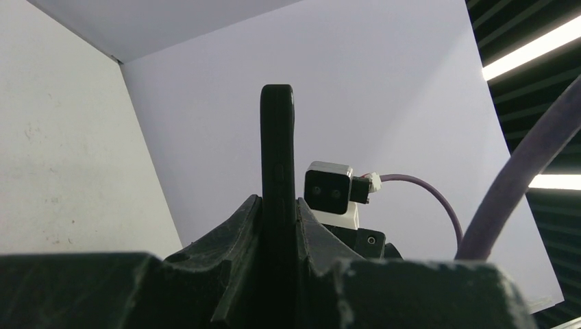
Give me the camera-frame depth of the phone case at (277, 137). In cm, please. 9.1 cm.
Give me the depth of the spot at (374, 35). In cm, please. 79.5 cm.
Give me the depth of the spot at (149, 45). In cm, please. 73.8 cm.
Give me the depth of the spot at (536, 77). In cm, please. 210.2 cm.
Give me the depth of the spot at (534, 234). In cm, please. 80.9 cm.
